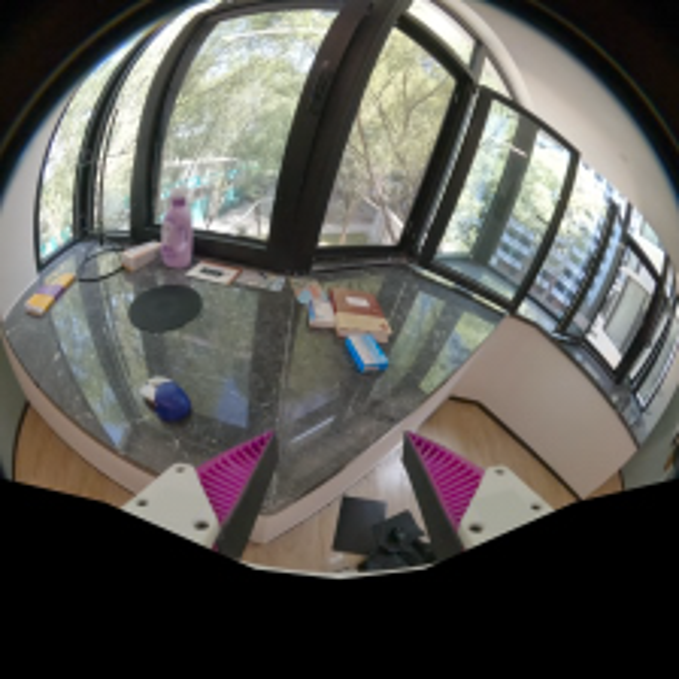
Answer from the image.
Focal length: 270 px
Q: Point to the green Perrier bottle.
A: I don't see any green Perrier bottle in this image.
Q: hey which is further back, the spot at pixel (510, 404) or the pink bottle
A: the spot at pixel (510, 404)
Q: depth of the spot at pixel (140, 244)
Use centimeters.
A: 79.0 centimetres
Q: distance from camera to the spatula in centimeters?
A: I can't see the spatula here.
